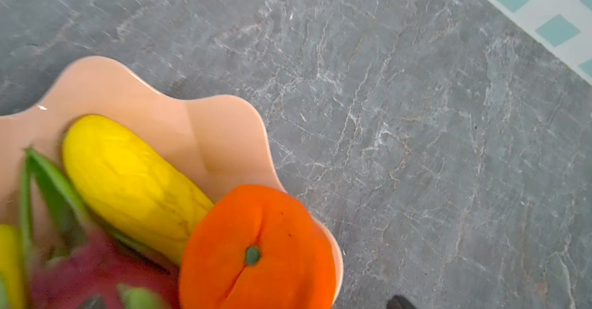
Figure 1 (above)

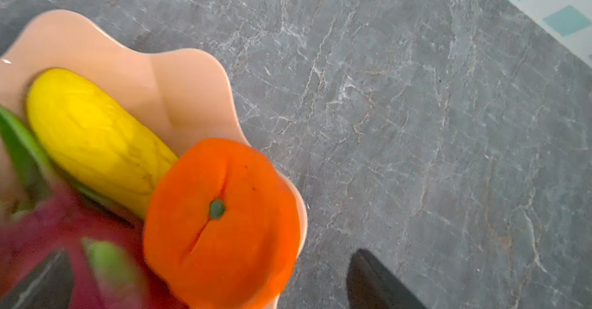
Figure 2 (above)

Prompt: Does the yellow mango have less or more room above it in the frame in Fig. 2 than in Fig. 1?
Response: less

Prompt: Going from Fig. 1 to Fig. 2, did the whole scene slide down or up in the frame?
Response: up

